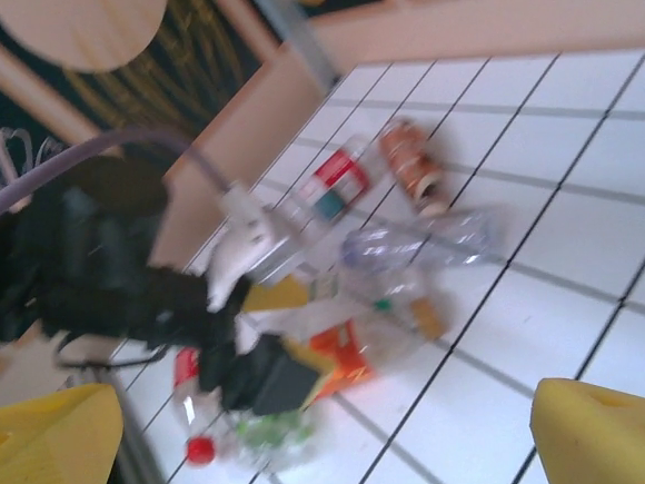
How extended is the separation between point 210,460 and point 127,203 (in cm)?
33.2

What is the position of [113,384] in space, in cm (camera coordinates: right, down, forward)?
(-32.8, 22.4, 68.2)

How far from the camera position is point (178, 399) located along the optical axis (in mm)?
498

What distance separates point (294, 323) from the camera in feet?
1.759

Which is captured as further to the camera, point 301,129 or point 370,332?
point 301,129

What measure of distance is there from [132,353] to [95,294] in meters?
0.492

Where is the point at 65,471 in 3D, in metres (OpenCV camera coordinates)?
(-0.044, 0.039, 0.073)

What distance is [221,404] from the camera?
1.002 ft

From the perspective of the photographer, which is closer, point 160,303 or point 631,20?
point 160,303

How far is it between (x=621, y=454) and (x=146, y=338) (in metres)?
0.280

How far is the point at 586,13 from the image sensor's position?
501 millimetres

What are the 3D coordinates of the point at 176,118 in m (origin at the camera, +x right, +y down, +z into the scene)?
(-0.259, -0.219, 0.773)

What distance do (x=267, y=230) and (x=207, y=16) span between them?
0.637 metres

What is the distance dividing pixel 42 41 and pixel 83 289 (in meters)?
0.557

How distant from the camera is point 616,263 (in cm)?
36.8

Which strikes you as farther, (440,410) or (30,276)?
(440,410)

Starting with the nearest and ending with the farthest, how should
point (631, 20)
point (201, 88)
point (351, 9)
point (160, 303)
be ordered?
point (160, 303) → point (631, 20) → point (351, 9) → point (201, 88)

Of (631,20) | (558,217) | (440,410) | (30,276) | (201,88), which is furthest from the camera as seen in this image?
(201,88)

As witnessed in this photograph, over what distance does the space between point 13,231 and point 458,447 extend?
356mm

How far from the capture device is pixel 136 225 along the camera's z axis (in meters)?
0.233

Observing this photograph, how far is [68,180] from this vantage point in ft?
0.734

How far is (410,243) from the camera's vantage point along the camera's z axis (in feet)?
1.655

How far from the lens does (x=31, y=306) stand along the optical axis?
0.258 m
